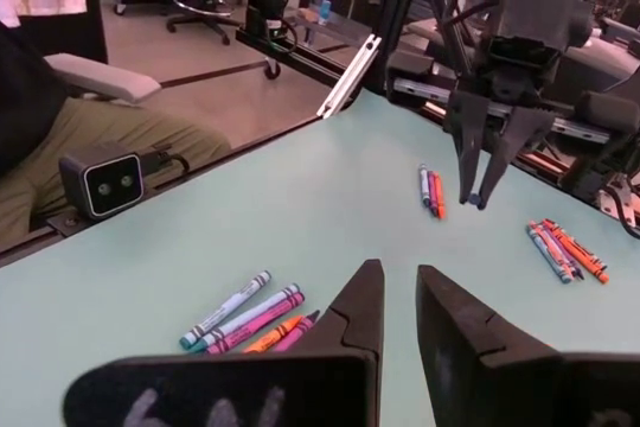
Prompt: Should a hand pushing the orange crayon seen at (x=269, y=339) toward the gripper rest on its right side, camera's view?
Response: no

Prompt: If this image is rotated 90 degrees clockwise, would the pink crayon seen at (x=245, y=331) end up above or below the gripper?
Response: above

